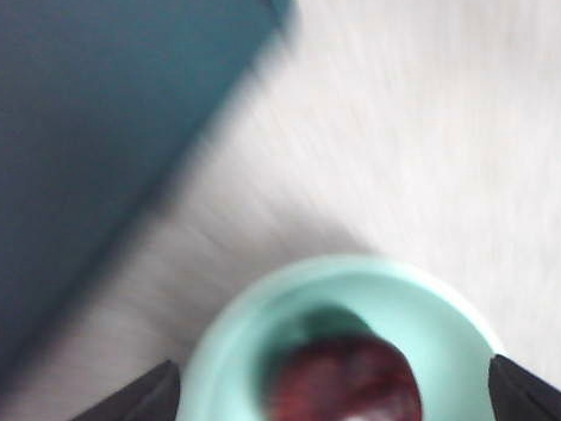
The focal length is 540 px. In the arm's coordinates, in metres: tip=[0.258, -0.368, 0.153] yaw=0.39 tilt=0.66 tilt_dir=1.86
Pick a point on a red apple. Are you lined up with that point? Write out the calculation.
Red apple: at (344, 408)
Where the gripper would land if it went straight down: (325, 385)
Gap right in the image: about 0.006 m
Gap up in the image: about -0.008 m
Image right, in the arm's axes = (cos(yaw), sin(yaw)) = (cos(0.39), sin(0.39)) = (0.925, 0.380)
Image up, in the arm's axes = (-sin(yaw), cos(yaw)) = (-0.380, 0.925)
Move = gap right * image right + gap up * image up = 0.006 * (0.925, 0.380) + (-0.008) * (-0.380, 0.925) = (0.009, -0.005) m
Goal = tip + move = (0.258, -0.368) + (0.009, -0.005) = (0.267, -0.373) m
Distance to move = sqrt(0.009^2 + (-0.005)^2) = 0.010 m
Lined up (within 0.02 m)? 0.010 < 0.02, so yes
